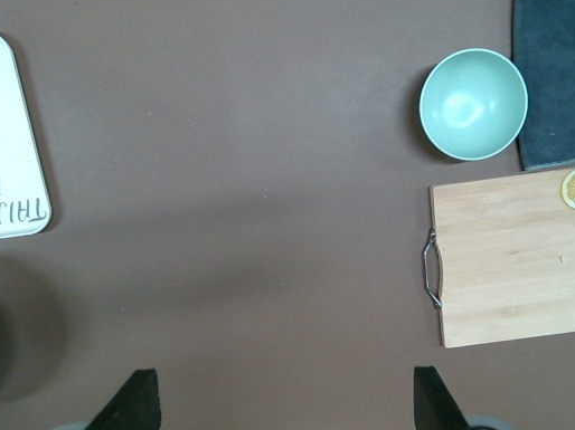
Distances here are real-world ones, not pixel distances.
the point at (280, 60)–the point at (81, 63) distance ... 10.2 inches
the point at (31, 60) camera distance ... 22.9 inches
distance from camera to the point at (165, 379) ... 25.4 inches
depth reading for the point at (81, 63) ... 22.8 inches
the point at (328, 122) camera range ... 22.6 inches
Euclidean distance the point at (394, 221) to the point at (67, 105) ... 18.3 inches
the point at (280, 60) depth value ... 22.2 inches
the point at (394, 221) depth (from camera) ... 23.3 inches
